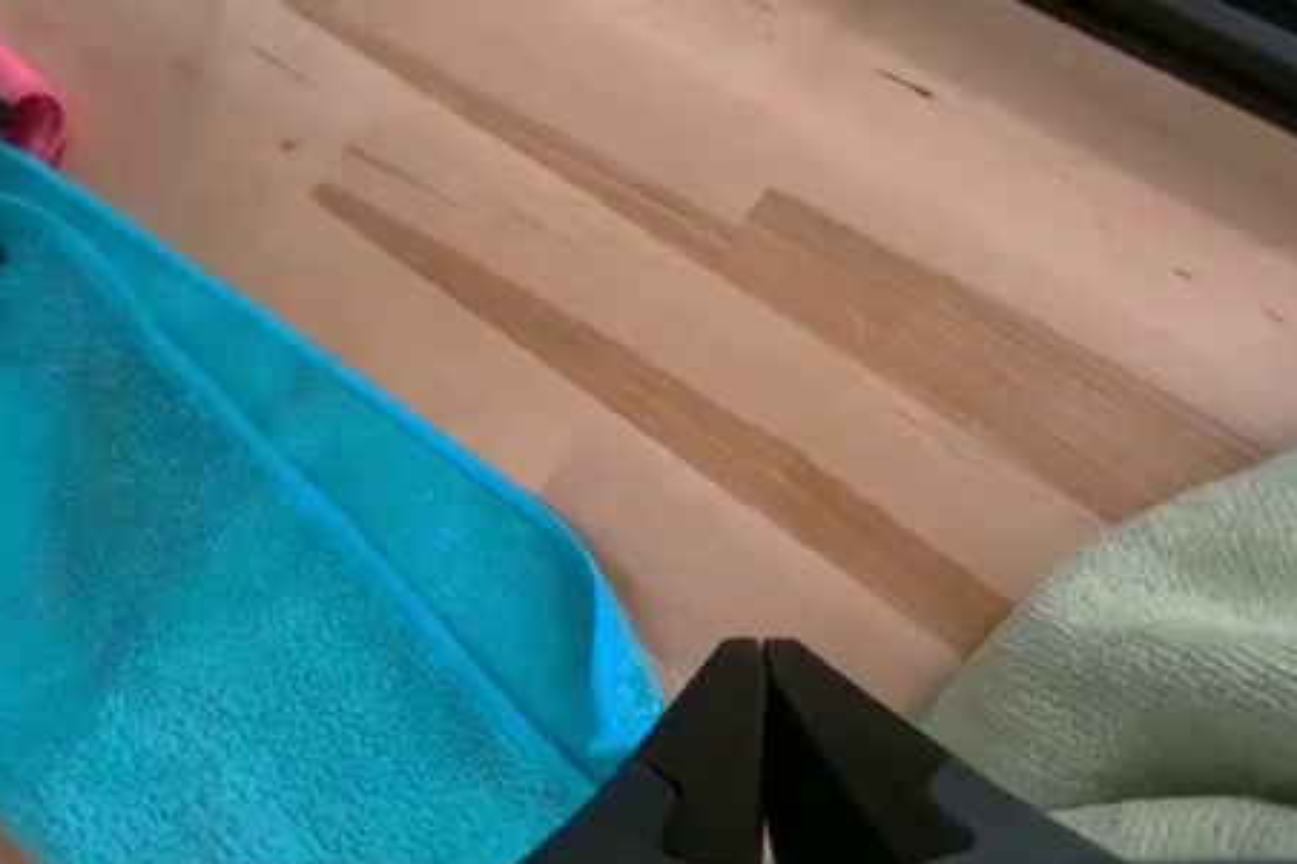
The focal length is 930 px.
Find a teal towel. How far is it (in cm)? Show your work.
Location: (245, 641)
Endpoints: (24, 845), (351, 376)
Size in pixels = √((351 - 24)² + (845 - 376)²) = 572 px
True size ≈ 16.6 cm
Distance from the camera = focal length · true size / size in pixels = 930 · 16.6 / 572 = 27.0 cm
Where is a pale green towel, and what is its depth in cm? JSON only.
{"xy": [1272, 687], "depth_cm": 15.5}
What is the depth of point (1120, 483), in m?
0.214
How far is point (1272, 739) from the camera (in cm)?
15.3
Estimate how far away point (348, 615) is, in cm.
25.3
